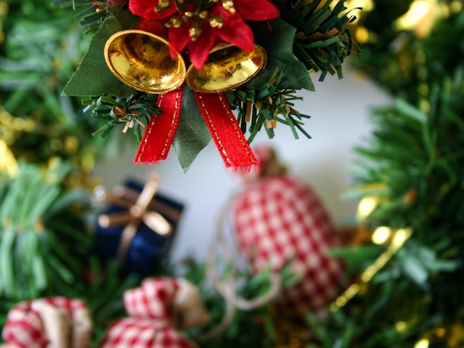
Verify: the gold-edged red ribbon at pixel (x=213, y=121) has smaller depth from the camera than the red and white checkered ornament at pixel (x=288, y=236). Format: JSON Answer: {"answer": true}
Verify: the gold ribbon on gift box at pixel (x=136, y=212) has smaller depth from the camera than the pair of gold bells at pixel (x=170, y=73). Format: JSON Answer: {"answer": false}
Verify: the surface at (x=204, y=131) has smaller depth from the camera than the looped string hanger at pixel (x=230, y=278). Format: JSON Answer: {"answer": true}
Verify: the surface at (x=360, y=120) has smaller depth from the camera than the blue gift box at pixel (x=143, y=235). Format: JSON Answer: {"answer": false}
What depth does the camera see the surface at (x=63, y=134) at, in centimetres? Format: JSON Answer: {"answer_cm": 33.9}
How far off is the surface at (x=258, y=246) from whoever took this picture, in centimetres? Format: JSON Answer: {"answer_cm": 31.8}
